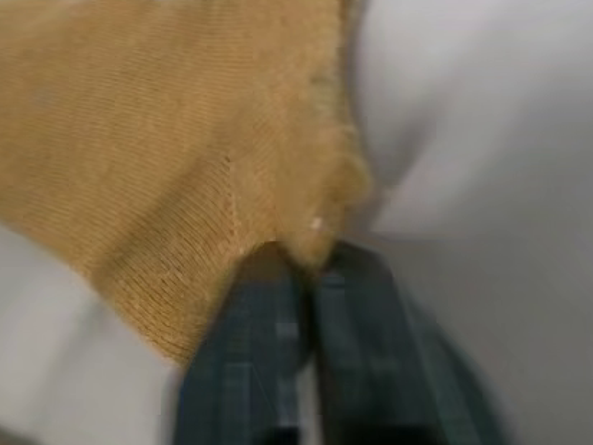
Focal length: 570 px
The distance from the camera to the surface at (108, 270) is 10.7 centimeters.
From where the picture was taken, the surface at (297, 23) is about 11.4 centimeters away.
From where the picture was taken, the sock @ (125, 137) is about 12.0 centimeters away.
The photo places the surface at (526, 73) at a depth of 11.5 centimeters.
